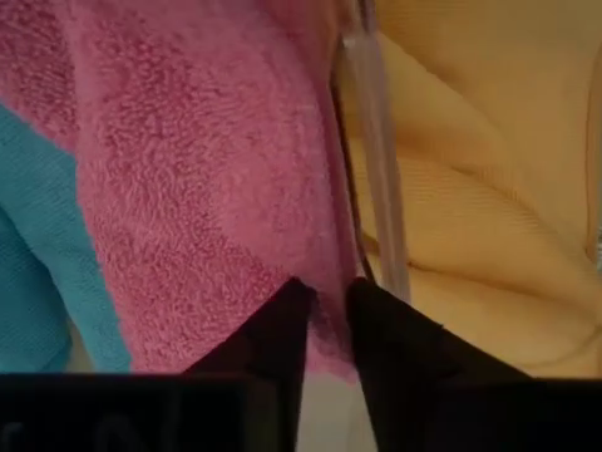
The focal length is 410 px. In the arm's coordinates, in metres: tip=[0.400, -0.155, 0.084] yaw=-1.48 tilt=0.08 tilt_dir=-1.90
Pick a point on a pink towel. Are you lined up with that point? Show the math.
Pink towel: pixel (208, 176)
Going straight down, the gripper lands at: (336, 300)
Gap right in the picture ≈ -0.033 m
Gap up in the picture ≈ 0.032 m
Picture right, in the arm's axes = (cos(yaw), sin(yaw)) = (cos(-1.48), sin(-1.48)) = (0.091, -0.996)
Picture up, in the arm's axes = (-sin(yaw), cos(yaw)) = (0.996, 0.091)
Move = gap right × picture right + gap up × picture up = -0.033 × (0.091, -0.996) + 0.032 × (0.996, 0.091) = (0.029, 0.036) m
Goal = tip + move = (0.400, -0.155) + (0.029, 0.036) = (0.429, -0.119) m
Length of the move = √(0.029² + 0.036²) = 0.046 m
Lined up (within 0.02 m)? 0.046 ≥ 0.02, so no
